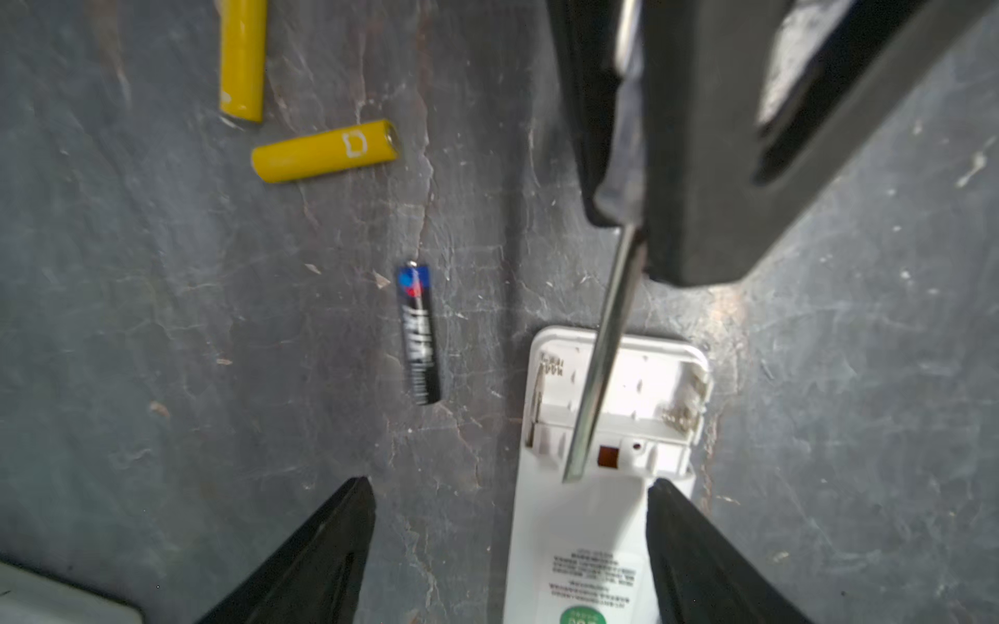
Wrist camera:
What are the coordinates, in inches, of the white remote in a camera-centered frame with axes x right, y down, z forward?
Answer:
1.1, 2.8, 4.4
